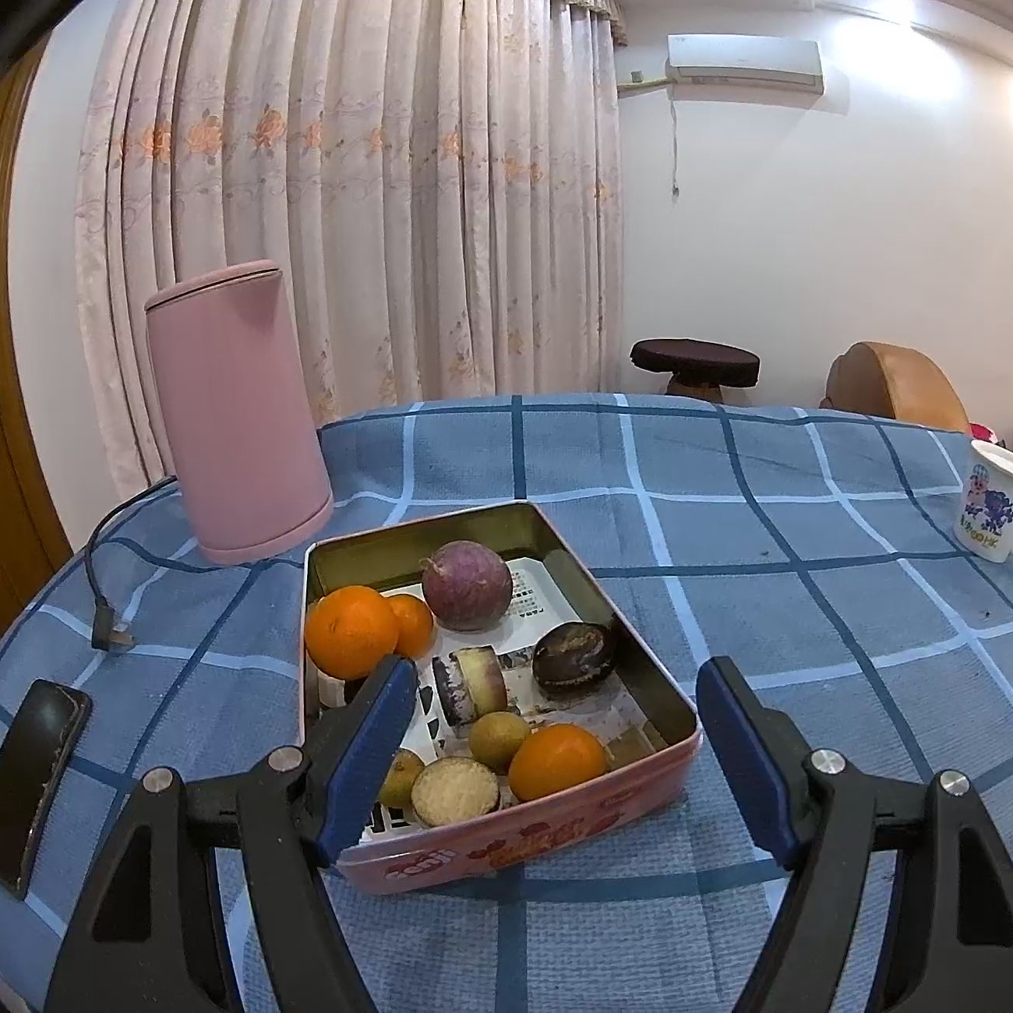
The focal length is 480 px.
> Suppose someone exchanges the positions of the purple round fruit at (x=467, y=582) and the pink kettle; where would the pink kettle sit relative to the purple round fruit at (x=467, y=582) in the photo, right or left?
Right
> Sweeping your eyes across the image from left to right, which do you reach first, the purple round fruit at (x=467, y=582) or the pink kettle?
The pink kettle
